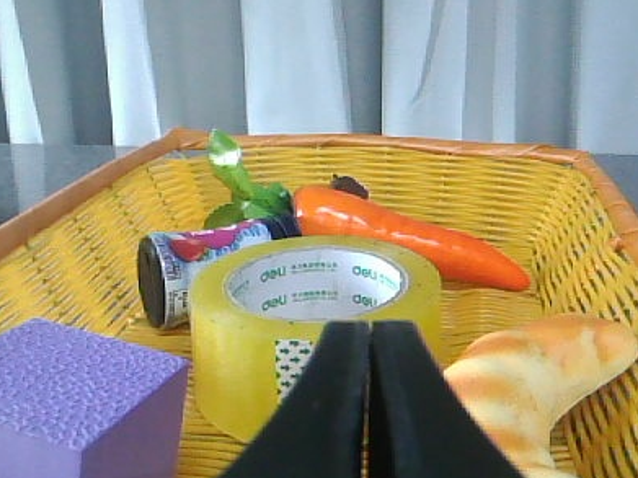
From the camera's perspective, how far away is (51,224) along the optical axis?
15.55 inches

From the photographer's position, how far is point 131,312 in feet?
1.419

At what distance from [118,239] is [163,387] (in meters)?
0.198

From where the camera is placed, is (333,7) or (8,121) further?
(8,121)

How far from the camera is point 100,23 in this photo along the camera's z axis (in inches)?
31.01

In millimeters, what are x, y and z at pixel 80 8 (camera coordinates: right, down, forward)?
(-232, -225, 791)

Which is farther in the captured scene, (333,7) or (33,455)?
(333,7)

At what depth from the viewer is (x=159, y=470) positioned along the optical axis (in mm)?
271

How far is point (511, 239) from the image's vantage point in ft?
1.692

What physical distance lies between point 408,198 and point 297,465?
46.0cm

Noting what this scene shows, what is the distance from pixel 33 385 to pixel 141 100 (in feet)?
1.853

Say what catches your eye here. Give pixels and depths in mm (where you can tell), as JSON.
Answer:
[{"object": "tape", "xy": [312, 330]}, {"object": "small printed can", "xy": [198, 265]}, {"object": "purple block", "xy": [36, 408], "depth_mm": 238}, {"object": "toy carrot", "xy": [407, 235]}]

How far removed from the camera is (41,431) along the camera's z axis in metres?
0.229

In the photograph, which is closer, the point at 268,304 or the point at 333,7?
the point at 268,304

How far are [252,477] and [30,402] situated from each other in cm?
18.2

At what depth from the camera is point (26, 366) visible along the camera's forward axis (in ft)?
0.845

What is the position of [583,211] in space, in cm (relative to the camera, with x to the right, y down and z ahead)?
(14.9, -1.5, 44.5)

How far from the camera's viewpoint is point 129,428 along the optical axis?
9.72 inches
